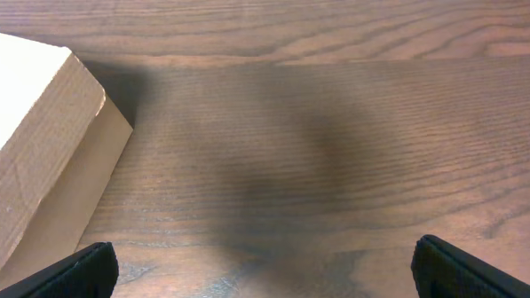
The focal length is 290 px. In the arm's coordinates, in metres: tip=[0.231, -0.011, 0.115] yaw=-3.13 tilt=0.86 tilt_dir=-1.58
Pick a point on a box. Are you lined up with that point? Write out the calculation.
Box: at (52, 129)
Spot straight below the gripper: (251, 278)
Error right in the image: about -0.116 m
Error up in the image: about 0.075 m
Image right, in the arm's axes = (cos(yaw), sin(yaw)) = (cos(-3.13), sin(-3.13)) = (-1.000, -0.012)
Image up, in the arm's axes = (-sin(yaw), cos(yaw)) = (0.012, -1.000)
Move = error right * image right + error up * image up = -0.116 * (-1.000, -0.012) + 0.075 * (0.012, -1.000) = (0.117, -0.074) m
New position = tip + move = (0.231, -0.011) + (0.117, -0.074) = (0.348, -0.085) m
Length of the move = sqrt(0.117^2 + (-0.074)^2) = 0.138 m
Lined up (within 0.02 m)? 0.138 >= 0.02, so no
